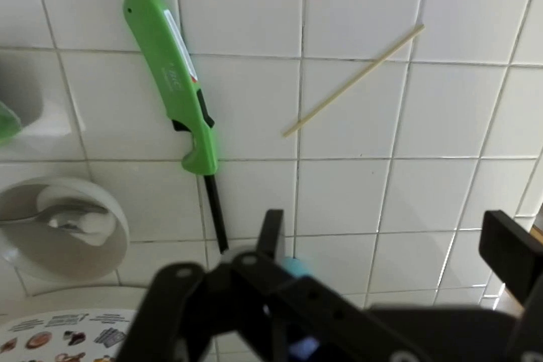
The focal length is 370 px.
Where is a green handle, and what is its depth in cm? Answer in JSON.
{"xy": [149, 18], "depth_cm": 29.6}
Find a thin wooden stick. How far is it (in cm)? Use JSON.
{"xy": [417, 29], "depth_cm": 36.3}
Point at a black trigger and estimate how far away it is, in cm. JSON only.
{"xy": [178, 126], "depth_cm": 36.2}
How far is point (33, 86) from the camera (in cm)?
34.4
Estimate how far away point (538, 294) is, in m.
0.092
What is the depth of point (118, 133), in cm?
37.7
